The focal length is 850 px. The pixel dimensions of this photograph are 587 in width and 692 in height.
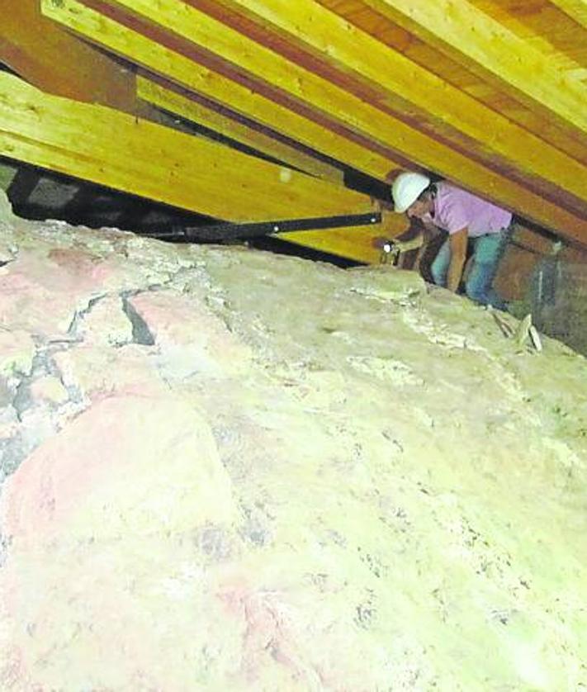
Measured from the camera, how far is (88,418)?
1.61 metres

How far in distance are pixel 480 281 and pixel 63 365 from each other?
2.48 metres

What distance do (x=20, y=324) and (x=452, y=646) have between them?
3.65 ft

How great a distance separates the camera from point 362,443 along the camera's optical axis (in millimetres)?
1862

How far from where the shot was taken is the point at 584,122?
2.56 meters

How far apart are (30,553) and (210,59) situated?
6.57 ft

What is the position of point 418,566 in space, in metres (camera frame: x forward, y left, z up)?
(1.57, -0.23, -0.41)

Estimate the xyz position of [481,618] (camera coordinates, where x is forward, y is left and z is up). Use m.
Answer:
(1.52, -0.33, -0.48)

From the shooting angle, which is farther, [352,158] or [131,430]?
[352,158]

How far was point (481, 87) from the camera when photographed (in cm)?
256

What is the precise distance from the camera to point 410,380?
7.34 ft

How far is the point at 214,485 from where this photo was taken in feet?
4.98

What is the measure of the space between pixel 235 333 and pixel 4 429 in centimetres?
71

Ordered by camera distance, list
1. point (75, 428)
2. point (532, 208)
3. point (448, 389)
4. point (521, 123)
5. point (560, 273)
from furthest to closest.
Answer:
point (560, 273)
point (532, 208)
point (521, 123)
point (448, 389)
point (75, 428)

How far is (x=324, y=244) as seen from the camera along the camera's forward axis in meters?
3.98

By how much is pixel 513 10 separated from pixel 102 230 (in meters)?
1.33

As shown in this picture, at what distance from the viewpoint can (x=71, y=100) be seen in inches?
124

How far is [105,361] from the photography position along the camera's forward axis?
70.9 inches

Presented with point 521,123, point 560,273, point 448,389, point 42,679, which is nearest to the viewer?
point 42,679

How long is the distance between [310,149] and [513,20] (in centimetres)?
189

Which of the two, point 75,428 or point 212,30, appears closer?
point 75,428

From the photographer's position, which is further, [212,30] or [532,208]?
[532,208]

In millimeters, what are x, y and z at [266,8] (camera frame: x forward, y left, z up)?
(2184, 70, 863)
